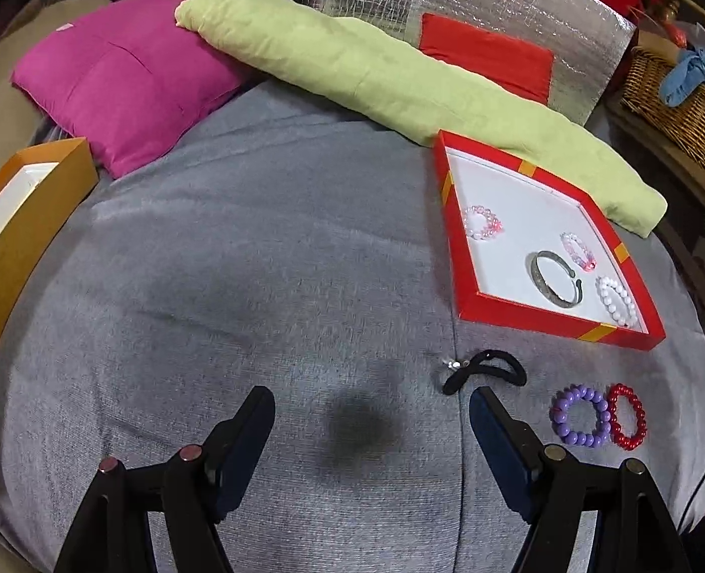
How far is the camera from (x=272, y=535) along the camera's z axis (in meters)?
0.109

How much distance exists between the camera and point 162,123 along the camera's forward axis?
27.2 cm

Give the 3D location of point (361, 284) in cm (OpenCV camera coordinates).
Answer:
(0.6, -0.1, 20.9)

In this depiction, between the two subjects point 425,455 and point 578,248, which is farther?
point 578,248

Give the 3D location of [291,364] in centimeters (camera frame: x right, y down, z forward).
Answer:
(-3.4, 4.3, 16.4)

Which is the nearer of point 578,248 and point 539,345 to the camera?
point 539,345

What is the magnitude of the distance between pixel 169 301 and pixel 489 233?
0.881 ft

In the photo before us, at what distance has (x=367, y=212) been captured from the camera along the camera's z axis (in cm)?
25.8

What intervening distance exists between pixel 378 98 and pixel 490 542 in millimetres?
434

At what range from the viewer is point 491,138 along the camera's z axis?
36.2 centimetres

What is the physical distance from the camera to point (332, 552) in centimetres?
10.8

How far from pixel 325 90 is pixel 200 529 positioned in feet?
1.346

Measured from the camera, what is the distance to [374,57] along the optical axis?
306mm

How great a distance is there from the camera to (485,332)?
201mm

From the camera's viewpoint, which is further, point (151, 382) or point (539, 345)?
point (539, 345)

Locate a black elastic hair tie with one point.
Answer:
(490, 369)

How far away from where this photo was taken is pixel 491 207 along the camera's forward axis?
29.9cm

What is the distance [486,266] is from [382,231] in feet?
0.301
